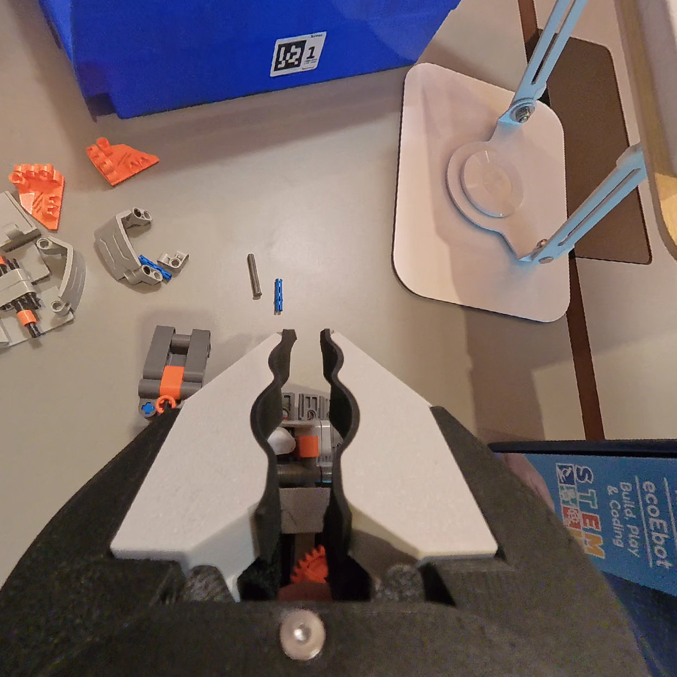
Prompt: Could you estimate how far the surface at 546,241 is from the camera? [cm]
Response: About 32.6 cm from the camera.

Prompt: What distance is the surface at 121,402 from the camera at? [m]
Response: Roughly 0.226 m from the viewpoint.

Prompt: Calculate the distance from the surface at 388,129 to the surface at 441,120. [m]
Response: approx 0.052 m

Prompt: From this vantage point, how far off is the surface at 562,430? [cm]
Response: About 32.5 cm from the camera.

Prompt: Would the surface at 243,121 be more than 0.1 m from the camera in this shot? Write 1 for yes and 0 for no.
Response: 1

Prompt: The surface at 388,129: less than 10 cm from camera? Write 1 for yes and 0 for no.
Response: 0

